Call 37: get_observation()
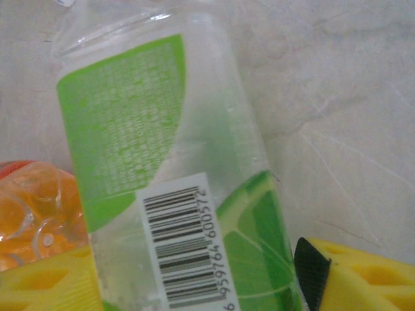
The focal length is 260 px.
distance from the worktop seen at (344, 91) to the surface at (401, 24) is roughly 32 mm
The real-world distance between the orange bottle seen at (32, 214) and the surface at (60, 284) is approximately 40 mm.
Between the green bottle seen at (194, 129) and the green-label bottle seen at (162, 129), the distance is 8 mm.
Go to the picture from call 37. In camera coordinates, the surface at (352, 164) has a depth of 102 mm.
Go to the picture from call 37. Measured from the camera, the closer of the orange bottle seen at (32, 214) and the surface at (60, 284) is the surface at (60, 284).
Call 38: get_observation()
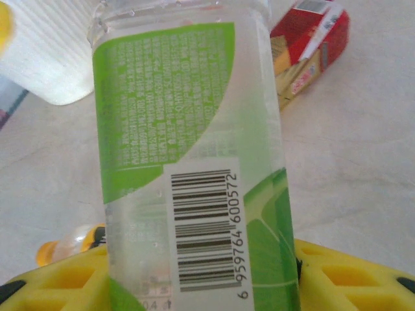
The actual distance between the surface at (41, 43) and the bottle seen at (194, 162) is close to 422 mm.
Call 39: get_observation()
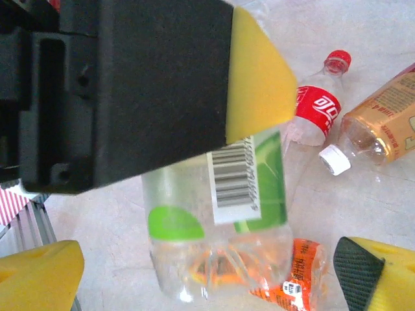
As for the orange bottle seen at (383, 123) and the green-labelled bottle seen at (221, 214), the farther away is the orange bottle.
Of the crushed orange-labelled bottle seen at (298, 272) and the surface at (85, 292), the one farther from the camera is the surface at (85, 292).
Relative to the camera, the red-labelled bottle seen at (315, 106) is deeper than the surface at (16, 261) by 215 mm.
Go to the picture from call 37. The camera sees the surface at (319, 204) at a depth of 104 mm.
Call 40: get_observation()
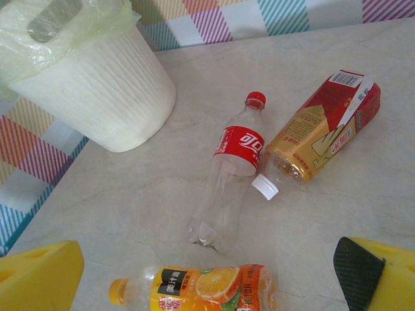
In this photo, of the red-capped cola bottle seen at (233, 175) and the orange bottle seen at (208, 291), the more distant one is the red-capped cola bottle.
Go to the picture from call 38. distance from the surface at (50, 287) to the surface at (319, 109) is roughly 279 mm
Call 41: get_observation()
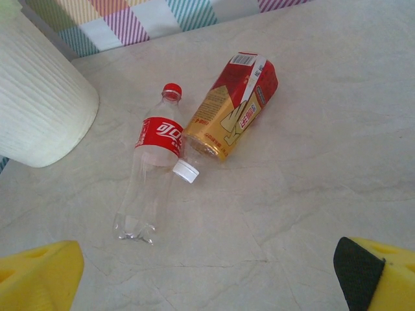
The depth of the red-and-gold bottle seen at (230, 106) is 305 mm.
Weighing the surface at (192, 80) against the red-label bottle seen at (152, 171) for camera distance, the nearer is the red-label bottle seen at (152, 171).
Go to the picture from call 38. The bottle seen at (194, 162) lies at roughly 58 mm from the camera.
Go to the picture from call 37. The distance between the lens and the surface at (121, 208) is 61 mm.
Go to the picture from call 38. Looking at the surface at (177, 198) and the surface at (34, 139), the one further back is the surface at (34, 139).
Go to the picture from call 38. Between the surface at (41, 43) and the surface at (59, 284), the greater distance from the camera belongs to the surface at (41, 43).
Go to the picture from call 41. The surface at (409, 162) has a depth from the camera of 251 mm.
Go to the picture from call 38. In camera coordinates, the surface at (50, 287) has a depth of 65 mm.
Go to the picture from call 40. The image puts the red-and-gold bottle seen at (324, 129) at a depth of 285 mm.
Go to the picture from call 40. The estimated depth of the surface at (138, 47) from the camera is 454 mm.
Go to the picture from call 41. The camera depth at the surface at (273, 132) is 333 mm.
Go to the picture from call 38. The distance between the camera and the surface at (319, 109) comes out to 274 mm.
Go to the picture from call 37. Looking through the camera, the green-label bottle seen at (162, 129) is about 60 mm away.
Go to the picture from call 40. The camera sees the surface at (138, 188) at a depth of 470 mm.
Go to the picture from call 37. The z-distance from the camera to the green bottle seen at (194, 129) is 60 mm.
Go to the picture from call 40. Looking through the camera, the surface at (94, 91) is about 419 mm away.
